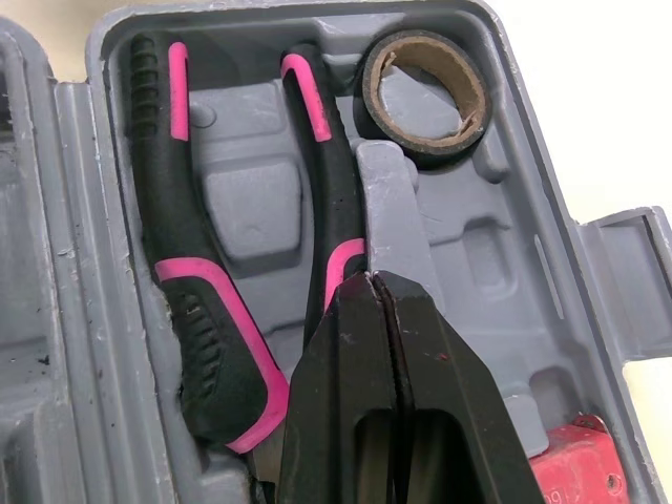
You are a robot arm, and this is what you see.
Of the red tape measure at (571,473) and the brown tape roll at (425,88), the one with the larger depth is the brown tape roll.
